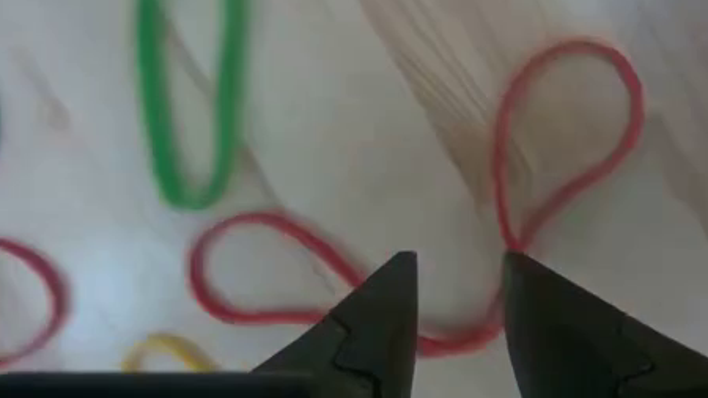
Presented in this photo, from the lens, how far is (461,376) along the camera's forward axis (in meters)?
0.127

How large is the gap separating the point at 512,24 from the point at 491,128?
0.023 m

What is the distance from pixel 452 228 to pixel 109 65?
101 millimetres

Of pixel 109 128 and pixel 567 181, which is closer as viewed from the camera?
pixel 567 181

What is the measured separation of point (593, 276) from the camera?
0.364 ft

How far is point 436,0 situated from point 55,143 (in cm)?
11.5

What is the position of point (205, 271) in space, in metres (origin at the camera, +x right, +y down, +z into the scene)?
(-0.040, 0.020, 0.146)

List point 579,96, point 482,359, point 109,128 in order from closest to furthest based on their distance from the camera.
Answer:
point 579,96 → point 482,359 → point 109,128

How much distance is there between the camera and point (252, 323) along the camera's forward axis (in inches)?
5.71

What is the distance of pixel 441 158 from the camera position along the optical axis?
11.7cm

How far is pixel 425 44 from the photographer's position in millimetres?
113

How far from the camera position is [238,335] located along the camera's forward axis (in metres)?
0.148

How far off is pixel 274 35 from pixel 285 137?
25mm

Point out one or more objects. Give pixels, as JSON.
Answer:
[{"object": "red rubber band", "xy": [538, 195]}]

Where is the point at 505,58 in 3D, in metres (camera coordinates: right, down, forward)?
(0.033, -0.031, 0.107)

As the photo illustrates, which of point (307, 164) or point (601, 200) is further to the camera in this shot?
point (307, 164)

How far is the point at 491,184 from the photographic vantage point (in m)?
0.114

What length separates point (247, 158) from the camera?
134 mm
